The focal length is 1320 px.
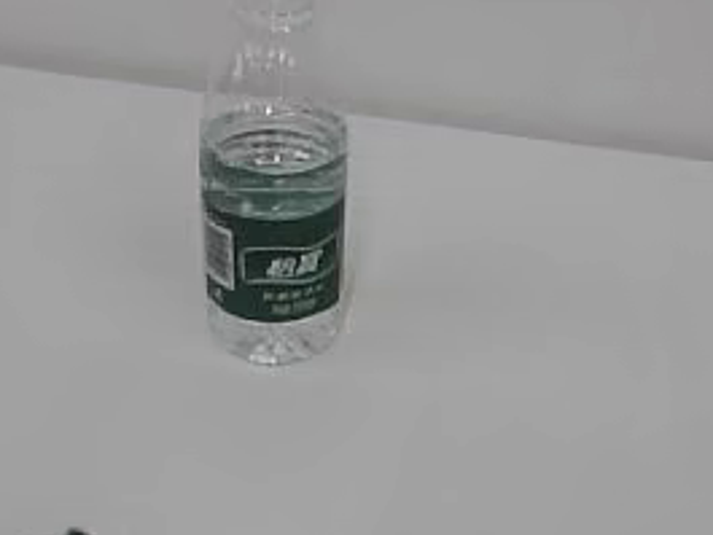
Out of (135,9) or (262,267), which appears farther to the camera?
(135,9)

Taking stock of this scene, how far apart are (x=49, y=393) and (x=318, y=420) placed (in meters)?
0.11

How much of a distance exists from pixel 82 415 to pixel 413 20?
31.2cm

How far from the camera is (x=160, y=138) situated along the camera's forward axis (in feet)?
2.37

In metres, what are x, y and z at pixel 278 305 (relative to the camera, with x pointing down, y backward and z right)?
(0.016, -0.555, -0.033)

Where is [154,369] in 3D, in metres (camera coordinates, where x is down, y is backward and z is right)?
(0.044, -0.576, -0.087)

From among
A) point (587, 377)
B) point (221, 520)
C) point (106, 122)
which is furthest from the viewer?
point (106, 122)

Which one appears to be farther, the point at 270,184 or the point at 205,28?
the point at 205,28

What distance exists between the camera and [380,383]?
1.887 ft

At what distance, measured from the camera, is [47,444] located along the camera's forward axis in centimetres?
53.8

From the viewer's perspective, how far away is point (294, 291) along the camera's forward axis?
55.3cm

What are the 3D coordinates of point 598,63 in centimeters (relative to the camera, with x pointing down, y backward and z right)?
(-11.5, -73.8, 13.6)

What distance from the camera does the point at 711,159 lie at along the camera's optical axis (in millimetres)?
764

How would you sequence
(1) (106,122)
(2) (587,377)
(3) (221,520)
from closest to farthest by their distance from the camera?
(3) (221,520), (2) (587,377), (1) (106,122)

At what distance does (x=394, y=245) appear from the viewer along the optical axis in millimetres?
656

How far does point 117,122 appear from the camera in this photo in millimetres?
735

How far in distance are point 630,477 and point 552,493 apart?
3.5 centimetres

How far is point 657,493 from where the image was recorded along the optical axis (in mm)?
527

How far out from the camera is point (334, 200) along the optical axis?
53.9cm

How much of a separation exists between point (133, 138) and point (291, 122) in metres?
0.22

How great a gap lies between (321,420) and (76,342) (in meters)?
0.12

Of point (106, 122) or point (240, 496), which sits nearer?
point (240, 496)

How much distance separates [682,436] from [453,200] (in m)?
0.20
